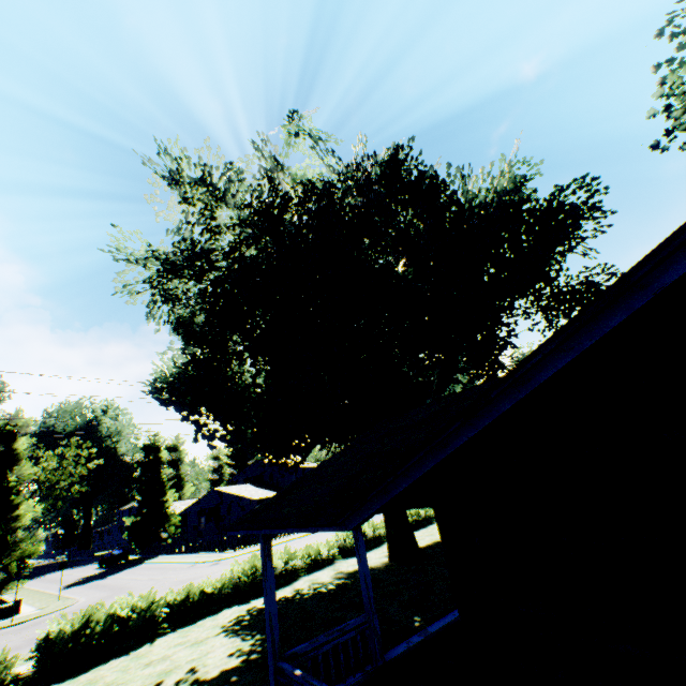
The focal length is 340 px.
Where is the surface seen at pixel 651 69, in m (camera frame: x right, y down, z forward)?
(11.13, -9.89, 12.38)

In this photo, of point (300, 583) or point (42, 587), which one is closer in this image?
point (300, 583)

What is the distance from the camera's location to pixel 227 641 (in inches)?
445

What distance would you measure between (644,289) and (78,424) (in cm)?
9067

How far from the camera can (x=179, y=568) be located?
2909cm

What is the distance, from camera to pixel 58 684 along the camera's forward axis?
1046 centimetres

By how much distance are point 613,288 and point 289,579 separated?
20870mm

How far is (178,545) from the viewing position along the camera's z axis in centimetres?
4066

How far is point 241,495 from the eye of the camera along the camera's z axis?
43594 millimetres

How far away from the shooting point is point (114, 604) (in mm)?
12898

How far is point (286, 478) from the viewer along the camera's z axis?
53.3 metres

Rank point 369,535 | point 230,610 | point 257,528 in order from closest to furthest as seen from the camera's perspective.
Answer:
1. point 257,528
2. point 230,610
3. point 369,535

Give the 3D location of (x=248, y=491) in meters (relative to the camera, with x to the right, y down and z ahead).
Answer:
(-12.85, 20.11, 46.47)

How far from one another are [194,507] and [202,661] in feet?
137

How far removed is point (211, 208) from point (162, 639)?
727 inches

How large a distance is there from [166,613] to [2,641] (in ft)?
32.9

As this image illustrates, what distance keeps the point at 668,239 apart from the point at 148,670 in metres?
15.4

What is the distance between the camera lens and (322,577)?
17312 millimetres

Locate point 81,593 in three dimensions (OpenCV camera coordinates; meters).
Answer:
(-19.81, 18.99, 26.03)

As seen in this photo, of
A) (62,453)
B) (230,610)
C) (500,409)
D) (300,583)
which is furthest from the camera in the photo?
(62,453)

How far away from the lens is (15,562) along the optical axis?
91.5 feet

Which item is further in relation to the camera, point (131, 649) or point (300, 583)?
point (300, 583)

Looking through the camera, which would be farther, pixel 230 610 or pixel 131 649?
pixel 230 610
